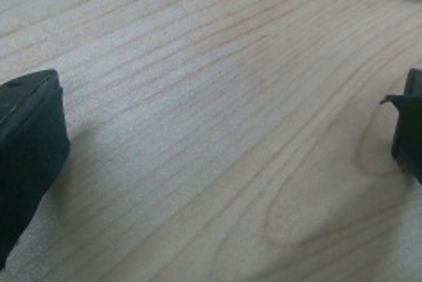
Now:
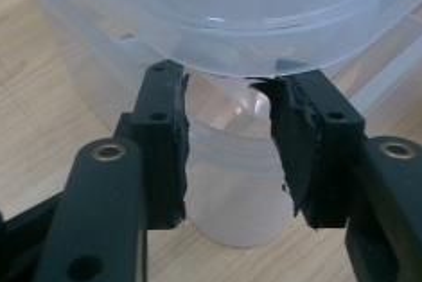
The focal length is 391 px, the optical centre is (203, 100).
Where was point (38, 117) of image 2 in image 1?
out of view
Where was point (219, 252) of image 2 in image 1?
[383, 4]
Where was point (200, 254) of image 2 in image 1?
[351, 2]
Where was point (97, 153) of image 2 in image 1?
on the gripper
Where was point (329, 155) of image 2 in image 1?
on the gripper
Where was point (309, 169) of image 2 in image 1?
on the gripper
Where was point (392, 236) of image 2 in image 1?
on the gripper
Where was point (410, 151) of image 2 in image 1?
on the gripper
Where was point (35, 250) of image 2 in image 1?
on the gripper
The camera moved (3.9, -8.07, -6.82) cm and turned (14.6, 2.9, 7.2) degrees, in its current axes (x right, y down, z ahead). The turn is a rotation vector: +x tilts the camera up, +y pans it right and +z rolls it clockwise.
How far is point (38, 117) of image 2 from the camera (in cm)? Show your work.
In image 1: out of view, so can't triangulate
Estimated depth ≈ 24.7 cm
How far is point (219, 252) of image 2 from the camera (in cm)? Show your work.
In image 1: (383, 4)
Lens distortion: small
Without the rotation = (383, 4) rotated by (-14.6, -2.9, -7.2) degrees = (347, 87)
Parallax in y = 87 − 252 = -165 px
Pixels from centre = 87 − 100 = -13 px
Depth = (focal length × move down − pixels from centre × move ahead) / parallax = (391 × (-8.07) − (-13) × (-6.82)) / (-165) = (-3155.37 − 88.66) / (-165) = -3244.03 / (-165) = 19.7 cm
